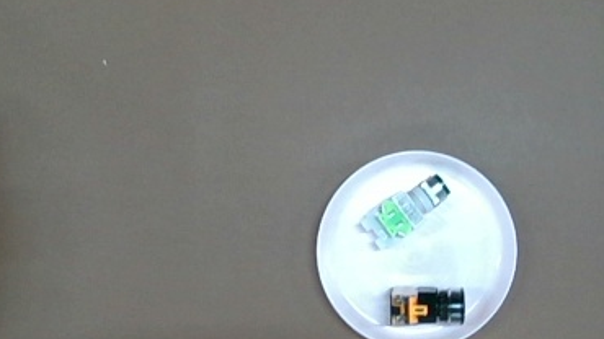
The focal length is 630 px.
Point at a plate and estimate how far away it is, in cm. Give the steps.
Pixel: (462, 246)
Endpoints: (317, 250), (516, 250)
Apparent size = 516 - 317 = 199 px
Physical size ~ 18.5 cm
Depth = focal length * physical size / apparent size = 630 * 18.5 / 199 = 58.6 cm
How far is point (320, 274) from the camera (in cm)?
58.3
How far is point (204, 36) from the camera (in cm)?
59.8
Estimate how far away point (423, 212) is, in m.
0.570
